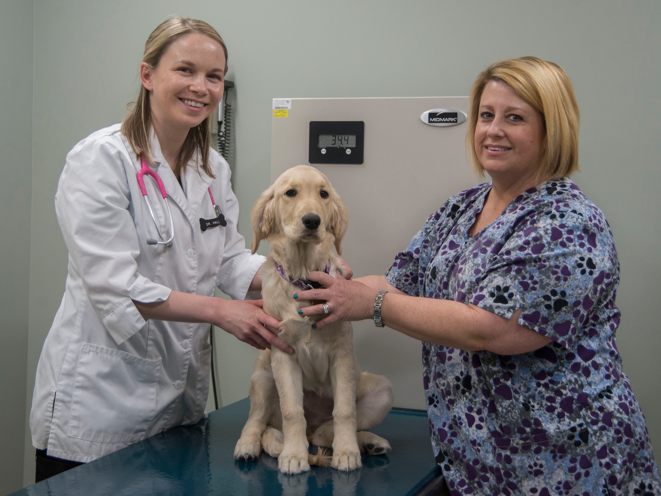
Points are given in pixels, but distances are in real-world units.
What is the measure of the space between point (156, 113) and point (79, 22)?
6.05ft

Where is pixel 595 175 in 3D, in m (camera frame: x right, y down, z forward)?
(1.12, -0.31, 2.30)

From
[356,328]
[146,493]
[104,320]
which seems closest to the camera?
[146,493]

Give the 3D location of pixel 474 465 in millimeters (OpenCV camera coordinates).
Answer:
(346, 523, 1311)

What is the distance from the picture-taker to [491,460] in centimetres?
127

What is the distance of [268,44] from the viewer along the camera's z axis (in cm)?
277

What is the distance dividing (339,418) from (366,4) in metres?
1.97

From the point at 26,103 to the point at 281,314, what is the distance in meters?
2.45

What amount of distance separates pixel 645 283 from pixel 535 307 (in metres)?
1.40

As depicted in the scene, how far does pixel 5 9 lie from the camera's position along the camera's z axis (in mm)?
2932

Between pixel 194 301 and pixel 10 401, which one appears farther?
pixel 10 401

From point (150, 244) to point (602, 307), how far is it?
3.90ft

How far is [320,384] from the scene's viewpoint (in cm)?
162

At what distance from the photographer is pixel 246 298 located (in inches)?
78.6

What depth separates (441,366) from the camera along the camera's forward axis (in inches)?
55.4

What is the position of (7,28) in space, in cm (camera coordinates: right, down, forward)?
(-172, -117, 296)

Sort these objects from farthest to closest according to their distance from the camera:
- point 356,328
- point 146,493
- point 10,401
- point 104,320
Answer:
point 10,401 → point 356,328 → point 104,320 → point 146,493

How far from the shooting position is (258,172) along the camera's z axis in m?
2.82

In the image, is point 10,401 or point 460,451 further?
point 10,401

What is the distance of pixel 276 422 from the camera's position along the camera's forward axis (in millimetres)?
1648

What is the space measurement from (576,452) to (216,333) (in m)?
2.06

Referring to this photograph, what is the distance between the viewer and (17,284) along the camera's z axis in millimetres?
3109
